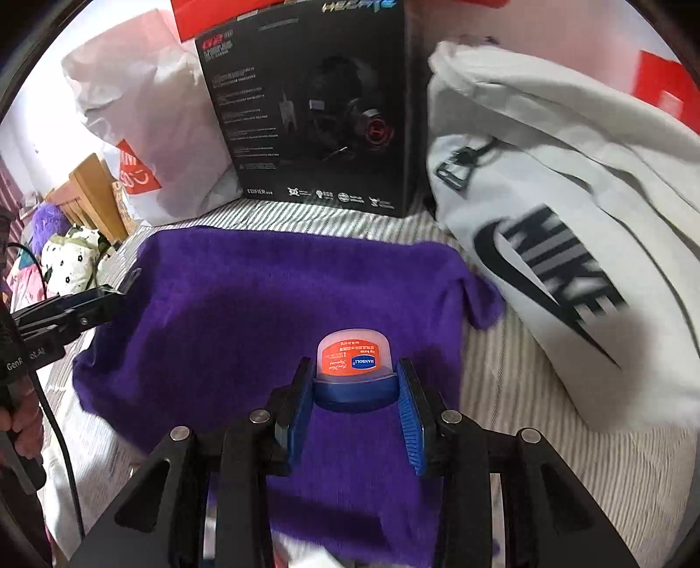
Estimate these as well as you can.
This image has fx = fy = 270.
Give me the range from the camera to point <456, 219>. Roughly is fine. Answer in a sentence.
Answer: The z-distance from the camera to point <456, 219> is 0.21 metres.
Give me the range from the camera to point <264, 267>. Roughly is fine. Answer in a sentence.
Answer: The z-distance from the camera to point <264, 267> is 0.24 metres.
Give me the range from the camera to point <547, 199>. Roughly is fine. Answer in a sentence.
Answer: The z-distance from the camera to point <547, 199> is 0.13 metres.
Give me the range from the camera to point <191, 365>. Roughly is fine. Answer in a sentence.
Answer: The z-distance from the camera to point <191, 365> is 0.19 metres.
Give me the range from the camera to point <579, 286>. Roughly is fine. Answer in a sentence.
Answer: The z-distance from the camera to point <579, 286> is 0.12 metres.
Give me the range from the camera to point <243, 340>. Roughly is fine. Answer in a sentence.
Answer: The z-distance from the camera to point <243, 340> is 0.20 metres.
